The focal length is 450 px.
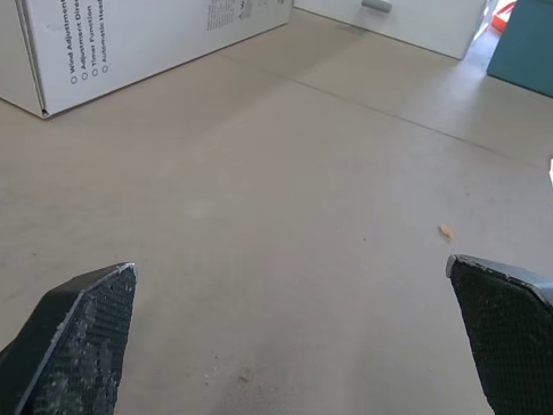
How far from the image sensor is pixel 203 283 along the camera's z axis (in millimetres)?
154

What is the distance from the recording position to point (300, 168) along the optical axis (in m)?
0.22

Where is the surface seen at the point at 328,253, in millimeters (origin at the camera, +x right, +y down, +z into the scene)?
(20, 18, 176)

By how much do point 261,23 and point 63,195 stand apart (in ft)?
0.80

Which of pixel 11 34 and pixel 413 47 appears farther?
pixel 413 47

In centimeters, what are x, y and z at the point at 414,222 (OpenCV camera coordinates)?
(6.1, 0.7, 20.3)

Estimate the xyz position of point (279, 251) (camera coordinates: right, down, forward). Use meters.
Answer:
(0.001, 0.017, 0.173)

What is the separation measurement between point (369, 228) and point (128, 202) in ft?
0.34

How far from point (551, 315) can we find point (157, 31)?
0.823ft

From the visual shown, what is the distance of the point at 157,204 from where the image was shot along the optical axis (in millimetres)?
183

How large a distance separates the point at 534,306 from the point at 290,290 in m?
0.09

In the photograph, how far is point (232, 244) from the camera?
172 mm

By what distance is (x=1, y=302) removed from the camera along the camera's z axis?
0.440 feet

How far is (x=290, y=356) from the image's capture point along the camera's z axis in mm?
136

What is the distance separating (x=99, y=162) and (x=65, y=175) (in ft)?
0.05

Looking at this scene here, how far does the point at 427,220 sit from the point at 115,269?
0.503 ft

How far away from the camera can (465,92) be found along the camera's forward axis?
0.34 metres

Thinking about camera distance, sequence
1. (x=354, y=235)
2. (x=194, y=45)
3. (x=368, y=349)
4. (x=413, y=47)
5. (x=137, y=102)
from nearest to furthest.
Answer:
(x=368, y=349) → (x=354, y=235) → (x=137, y=102) → (x=194, y=45) → (x=413, y=47)

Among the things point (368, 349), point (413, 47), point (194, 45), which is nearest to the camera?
point (368, 349)

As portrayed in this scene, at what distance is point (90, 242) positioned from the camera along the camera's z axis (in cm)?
16.0

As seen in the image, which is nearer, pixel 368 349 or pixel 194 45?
pixel 368 349

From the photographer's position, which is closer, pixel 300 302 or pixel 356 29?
pixel 300 302

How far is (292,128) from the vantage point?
25.2cm
